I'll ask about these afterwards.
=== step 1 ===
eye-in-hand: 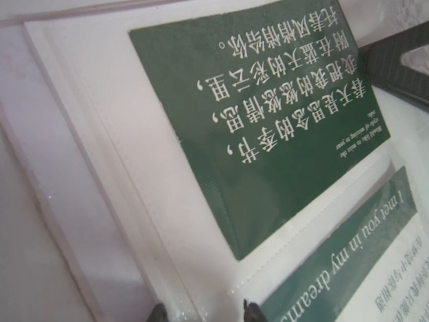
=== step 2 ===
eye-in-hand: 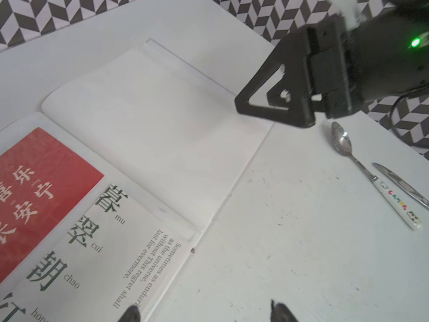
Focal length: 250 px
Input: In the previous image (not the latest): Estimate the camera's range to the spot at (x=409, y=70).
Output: Looking through the camera, the spot at (x=409, y=70) is about 6.6 inches away.
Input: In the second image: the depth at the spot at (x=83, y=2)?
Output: Measured from the camera, the spot at (x=83, y=2) is 15.6 inches away.
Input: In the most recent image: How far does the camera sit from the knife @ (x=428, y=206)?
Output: The knife @ (x=428, y=206) appears at a camera distance of 16.0 inches.
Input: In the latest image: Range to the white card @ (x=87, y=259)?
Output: The camera is separated from the white card @ (x=87, y=259) by 8.9 inches.
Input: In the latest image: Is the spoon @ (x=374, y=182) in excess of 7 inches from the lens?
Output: yes
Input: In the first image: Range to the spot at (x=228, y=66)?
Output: By my estimate, the spot at (x=228, y=66) is 5.1 inches from the camera.
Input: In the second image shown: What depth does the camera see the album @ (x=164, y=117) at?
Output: The depth of the album @ (x=164, y=117) is 13.2 inches.
